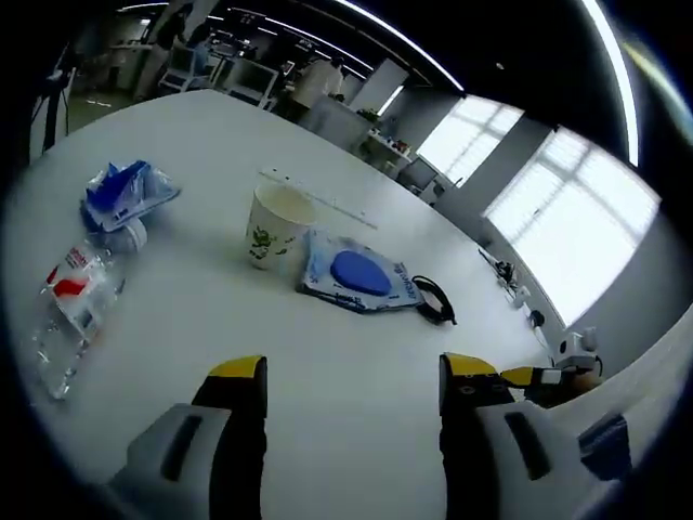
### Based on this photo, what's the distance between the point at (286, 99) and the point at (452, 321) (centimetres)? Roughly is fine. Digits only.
281

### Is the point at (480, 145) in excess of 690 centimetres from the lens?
no

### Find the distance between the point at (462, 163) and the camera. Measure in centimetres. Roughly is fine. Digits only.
308

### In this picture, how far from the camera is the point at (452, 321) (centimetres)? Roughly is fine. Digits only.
42

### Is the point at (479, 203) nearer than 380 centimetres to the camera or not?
yes

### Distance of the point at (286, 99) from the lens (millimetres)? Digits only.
2138

